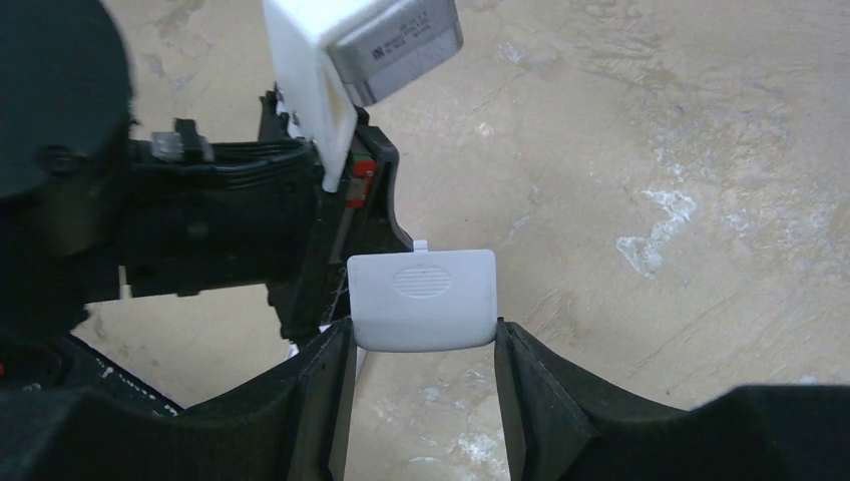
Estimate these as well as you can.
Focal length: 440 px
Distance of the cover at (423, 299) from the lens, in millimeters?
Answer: 139 millimeters
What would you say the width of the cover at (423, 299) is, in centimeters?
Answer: 4.7 centimeters
